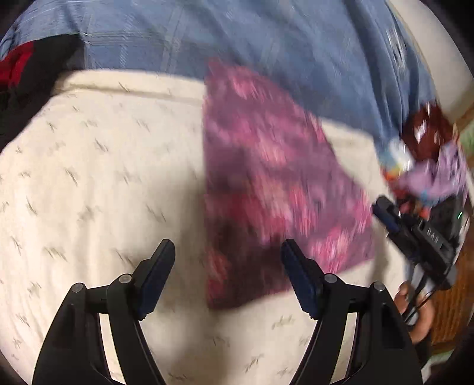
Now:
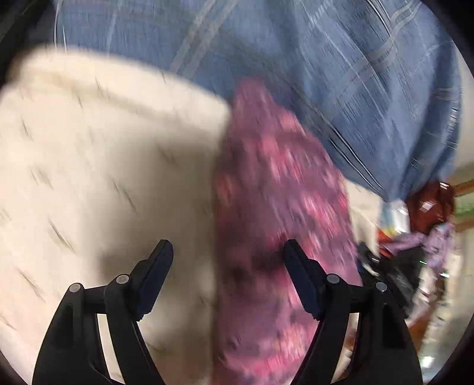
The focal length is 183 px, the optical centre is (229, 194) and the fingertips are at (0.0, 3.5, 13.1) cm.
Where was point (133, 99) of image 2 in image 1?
[143, 90]
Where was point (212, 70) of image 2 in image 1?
[185, 63]
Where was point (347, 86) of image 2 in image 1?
[272, 43]
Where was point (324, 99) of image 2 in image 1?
[260, 56]
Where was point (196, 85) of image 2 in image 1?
[178, 75]
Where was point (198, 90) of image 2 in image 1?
[180, 78]
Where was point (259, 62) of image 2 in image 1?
[208, 50]
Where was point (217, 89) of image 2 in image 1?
[191, 73]
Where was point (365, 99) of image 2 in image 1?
[291, 48]
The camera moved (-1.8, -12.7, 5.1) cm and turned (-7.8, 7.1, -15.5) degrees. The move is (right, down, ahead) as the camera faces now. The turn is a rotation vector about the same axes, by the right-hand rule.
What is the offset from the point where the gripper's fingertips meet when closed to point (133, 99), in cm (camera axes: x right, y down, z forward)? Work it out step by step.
In image 1: (143, 90)
Lens distortion: too large to triangulate
Estimated depth ≈ 11.9 cm
Right of the camera ≈ -7.9 cm
Down from the camera ≈ -7.7 cm
Offset = (right, down, depth) - fingertips = (-7.9, -7.7, 11.9) - (0.0, 3.5, 13.1) = (-7.9, -11.2, -1.2) cm
Would the fingertips close on that exact spot? no
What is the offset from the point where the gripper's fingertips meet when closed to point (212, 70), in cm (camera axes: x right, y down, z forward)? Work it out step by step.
In image 1: (185, 63)
Lens distortion: too large to triangulate
Estimated depth ≈ 12.1 cm
Right of the camera ≈ -1.3 cm
Down from the camera ≈ -10.0 cm
Offset = (right, down, depth) - fingertips = (-1.3, -10.0, 12.1) - (0.0, 3.5, 13.1) = (-1.3, -13.5, -1.0) cm
Would the fingertips close on that exact spot? no
